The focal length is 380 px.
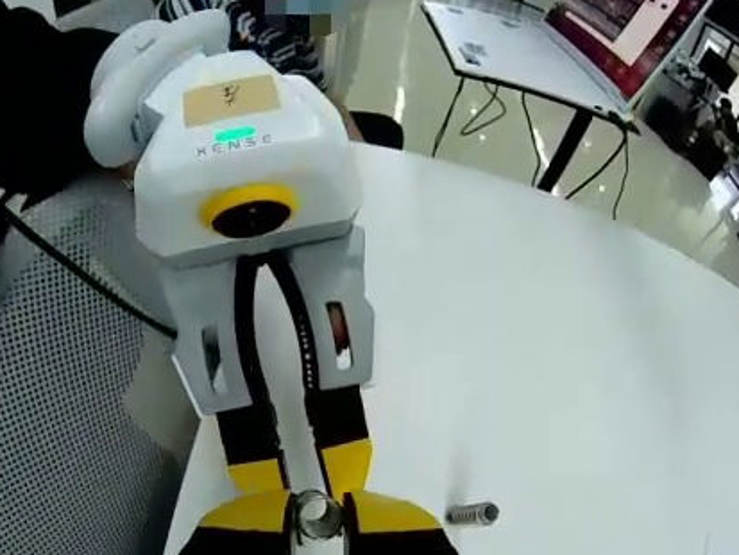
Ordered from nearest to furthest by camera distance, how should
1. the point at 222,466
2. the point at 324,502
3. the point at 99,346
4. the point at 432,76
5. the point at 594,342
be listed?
the point at 324,502 → the point at 99,346 → the point at 222,466 → the point at 594,342 → the point at 432,76

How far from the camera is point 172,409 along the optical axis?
247mm

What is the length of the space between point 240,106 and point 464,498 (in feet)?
0.908

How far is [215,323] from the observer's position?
13.4cm

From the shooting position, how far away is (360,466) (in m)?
0.139

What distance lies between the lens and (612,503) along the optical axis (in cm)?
24.9

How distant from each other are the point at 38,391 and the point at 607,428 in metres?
0.450

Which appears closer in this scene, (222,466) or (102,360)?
(102,360)

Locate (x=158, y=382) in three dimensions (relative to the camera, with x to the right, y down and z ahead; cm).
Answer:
(-15.0, 7.3, 23.3)

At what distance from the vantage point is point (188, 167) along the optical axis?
0.078 meters

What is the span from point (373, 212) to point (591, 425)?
307mm

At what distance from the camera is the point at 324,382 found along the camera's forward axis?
0.143 metres

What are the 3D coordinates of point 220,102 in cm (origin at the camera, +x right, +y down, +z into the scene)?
(-3.6, -4.6, 8.5)

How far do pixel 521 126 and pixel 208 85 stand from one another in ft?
8.004

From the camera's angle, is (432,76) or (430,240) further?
(432,76)

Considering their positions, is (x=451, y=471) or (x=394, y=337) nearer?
(x=451, y=471)

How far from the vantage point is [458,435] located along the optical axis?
0.271 meters

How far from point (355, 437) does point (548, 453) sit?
0.223 meters

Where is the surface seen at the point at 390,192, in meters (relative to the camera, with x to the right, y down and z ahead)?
(0.026, -0.097, 0.427)

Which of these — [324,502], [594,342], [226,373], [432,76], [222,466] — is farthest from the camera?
[432,76]

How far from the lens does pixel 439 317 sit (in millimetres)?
334

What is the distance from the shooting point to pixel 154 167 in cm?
7.7

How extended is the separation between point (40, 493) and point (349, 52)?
254.9cm
